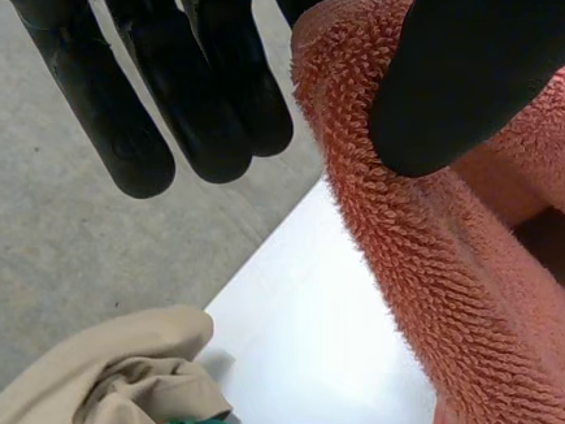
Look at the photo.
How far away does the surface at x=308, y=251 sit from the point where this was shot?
about 26.3 inches
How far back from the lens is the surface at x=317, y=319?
about 21.2 inches
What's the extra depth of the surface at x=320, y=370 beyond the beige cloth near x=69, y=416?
about 5.4 inches
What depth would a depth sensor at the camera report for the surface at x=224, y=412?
about 17.4 inches
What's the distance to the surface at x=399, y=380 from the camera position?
about 15.9 inches
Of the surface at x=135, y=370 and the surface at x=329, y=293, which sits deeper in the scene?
the surface at x=329, y=293
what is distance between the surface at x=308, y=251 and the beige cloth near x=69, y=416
about 15.0 inches
